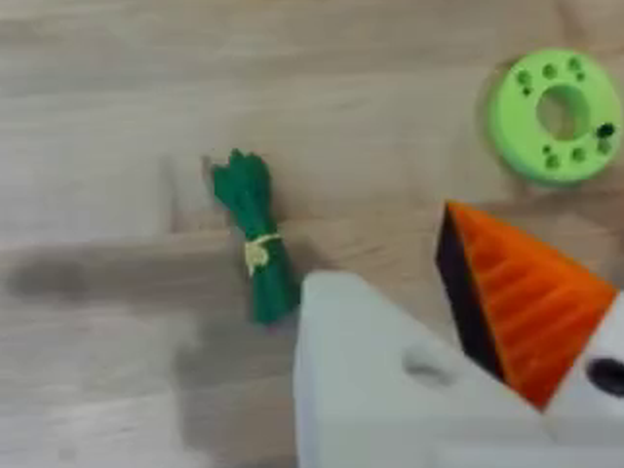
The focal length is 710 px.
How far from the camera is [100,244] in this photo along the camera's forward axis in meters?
0.415

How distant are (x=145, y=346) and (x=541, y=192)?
0.275 metres

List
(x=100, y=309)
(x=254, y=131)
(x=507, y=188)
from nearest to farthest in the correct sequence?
(x=100, y=309) → (x=254, y=131) → (x=507, y=188)

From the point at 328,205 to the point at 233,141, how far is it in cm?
7.2

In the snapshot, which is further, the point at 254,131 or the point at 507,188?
the point at 507,188

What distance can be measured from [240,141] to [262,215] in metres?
0.056

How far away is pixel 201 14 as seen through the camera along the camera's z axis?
44.3 centimetres

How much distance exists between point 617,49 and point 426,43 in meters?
0.142

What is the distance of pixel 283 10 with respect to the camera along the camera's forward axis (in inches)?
17.92

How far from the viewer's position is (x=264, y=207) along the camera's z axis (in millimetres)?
417

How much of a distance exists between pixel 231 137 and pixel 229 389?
0.501 feet

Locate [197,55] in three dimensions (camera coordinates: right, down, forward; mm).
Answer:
(-72, -113, 440)

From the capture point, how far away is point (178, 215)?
1.402ft

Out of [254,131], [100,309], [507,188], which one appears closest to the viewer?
[100,309]

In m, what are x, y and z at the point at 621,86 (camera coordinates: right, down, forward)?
(0.215, -0.103, 0.505)

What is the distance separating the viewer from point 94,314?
41.1cm

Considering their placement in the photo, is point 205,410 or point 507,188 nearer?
point 205,410

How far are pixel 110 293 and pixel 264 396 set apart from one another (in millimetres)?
110

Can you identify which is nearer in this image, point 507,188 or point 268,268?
point 268,268

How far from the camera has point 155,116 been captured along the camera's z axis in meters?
0.430

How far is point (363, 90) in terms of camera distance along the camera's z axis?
46.2 centimetres

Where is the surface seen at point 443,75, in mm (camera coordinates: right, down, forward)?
(88, -107, 476)

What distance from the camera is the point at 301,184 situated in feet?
1.465
